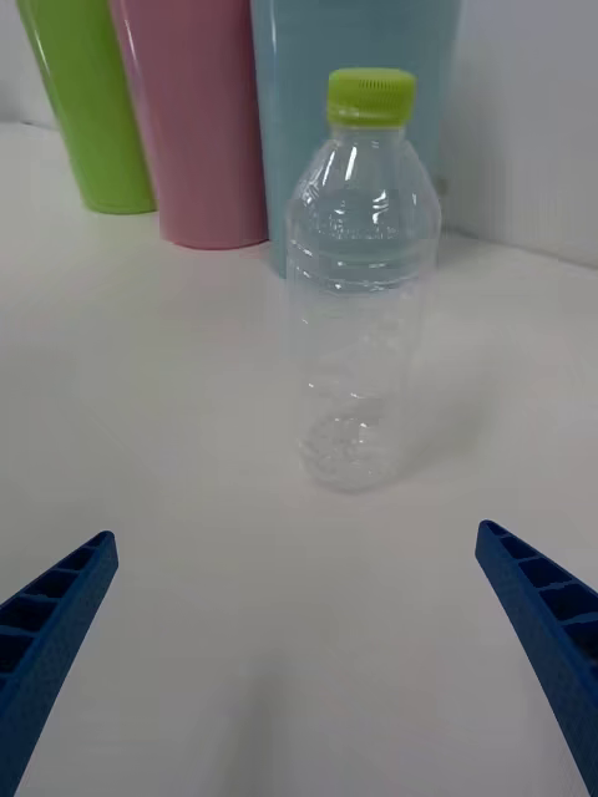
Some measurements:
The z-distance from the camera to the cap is 6.5 in.
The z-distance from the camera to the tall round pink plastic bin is 16.5 in.
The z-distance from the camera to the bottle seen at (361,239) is 7.8 in.
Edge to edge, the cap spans 0.8 in.
